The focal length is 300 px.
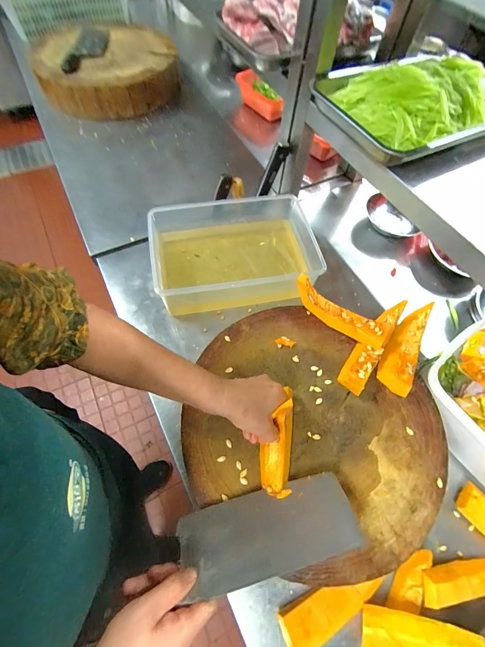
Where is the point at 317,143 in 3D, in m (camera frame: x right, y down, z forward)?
(0.223, -0.534, 0.893)

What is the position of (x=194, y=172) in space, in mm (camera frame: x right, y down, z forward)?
(-140, -438, 878)

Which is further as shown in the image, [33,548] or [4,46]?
[4,46]

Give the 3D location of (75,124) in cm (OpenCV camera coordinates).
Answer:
(-54.7, -65.0, 98.6)

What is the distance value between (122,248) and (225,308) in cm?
31.2

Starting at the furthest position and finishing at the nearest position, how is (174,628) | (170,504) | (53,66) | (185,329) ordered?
(170,504)
(53,66)
(185,329)
(174,628)

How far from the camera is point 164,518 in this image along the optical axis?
1.22 m

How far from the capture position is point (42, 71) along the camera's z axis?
0.95 m

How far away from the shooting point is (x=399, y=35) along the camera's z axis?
0.64m

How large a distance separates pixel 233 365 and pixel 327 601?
1.155 feet

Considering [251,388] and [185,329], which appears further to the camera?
[185,329]

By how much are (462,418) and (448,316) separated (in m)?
0.32

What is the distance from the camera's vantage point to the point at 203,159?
0.88 m

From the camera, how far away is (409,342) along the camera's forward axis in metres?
0.51

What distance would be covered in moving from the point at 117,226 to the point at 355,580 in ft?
2.74

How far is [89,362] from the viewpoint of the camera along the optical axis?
33.3cm

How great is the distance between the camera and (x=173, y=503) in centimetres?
124.8

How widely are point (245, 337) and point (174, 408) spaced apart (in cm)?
19.7

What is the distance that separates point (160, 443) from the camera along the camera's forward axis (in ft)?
4.31

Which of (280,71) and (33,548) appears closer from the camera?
(33,548)

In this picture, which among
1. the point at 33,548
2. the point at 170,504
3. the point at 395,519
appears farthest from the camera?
the point at 170,504

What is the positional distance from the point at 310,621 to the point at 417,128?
2.568 ft

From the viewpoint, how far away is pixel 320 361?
516 millimetres
